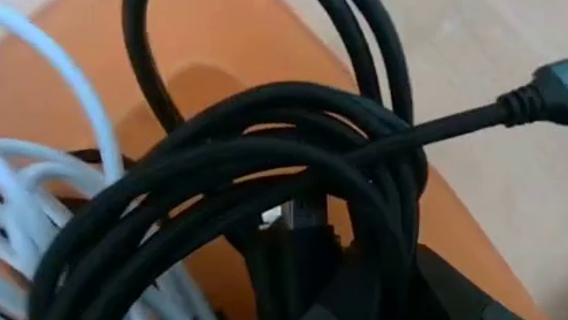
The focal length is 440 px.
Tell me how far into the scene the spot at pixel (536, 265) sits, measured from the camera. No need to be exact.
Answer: About 17 cm
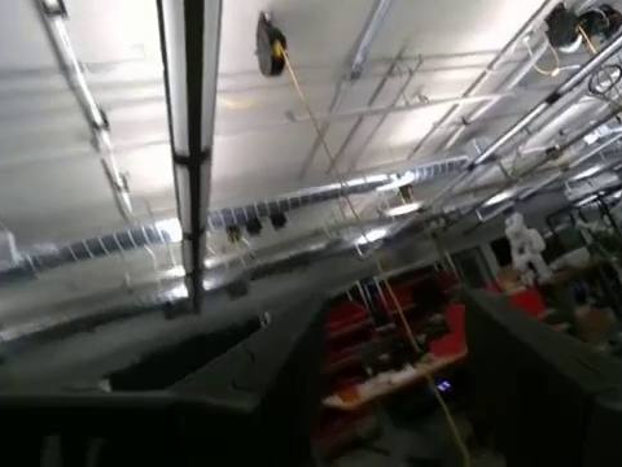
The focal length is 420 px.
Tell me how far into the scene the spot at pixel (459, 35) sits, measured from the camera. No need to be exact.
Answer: About 275 cm
